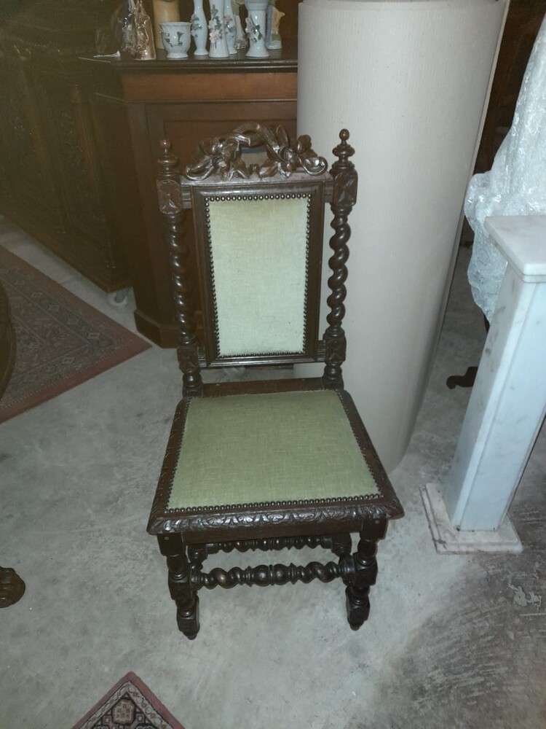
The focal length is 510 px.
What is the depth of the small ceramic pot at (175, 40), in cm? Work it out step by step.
Edges: (175, 21), (175, 59)
True size: about 14.2 cm
Size in pixels = 59 - 21 = 38 px
Distance from the camera = focal length * true size / size in pixels = 510 * 14.2 / 38 = 190.6 cm
